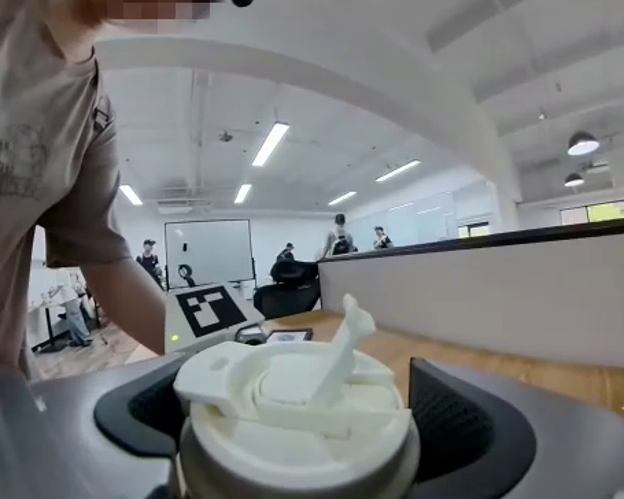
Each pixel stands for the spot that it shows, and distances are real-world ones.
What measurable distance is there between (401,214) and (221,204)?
529.1cm

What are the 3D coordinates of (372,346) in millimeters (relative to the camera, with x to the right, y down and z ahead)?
(167, 263, 523)

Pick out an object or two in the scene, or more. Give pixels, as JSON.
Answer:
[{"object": "lid", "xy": [292, 390]}]

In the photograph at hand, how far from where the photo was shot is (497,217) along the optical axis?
11.785ft

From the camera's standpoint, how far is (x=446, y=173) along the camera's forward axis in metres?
4.578

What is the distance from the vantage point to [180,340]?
0.462ft

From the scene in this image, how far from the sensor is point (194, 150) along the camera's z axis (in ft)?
12.117

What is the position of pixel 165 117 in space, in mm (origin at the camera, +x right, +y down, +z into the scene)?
(-2413, -2249, 2703)

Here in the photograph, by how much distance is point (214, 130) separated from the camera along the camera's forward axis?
11.422ft

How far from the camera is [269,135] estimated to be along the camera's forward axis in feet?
8.933

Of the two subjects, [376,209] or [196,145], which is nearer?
[196,145]

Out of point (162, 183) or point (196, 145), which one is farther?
point (162, 183)

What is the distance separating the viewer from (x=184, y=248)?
2562mm

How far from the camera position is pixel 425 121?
1.663m

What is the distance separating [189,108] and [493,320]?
3919 millimetres

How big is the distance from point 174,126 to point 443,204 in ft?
19.813

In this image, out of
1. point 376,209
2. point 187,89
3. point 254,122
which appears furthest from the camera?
point 376,209

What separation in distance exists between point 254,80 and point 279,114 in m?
0.925
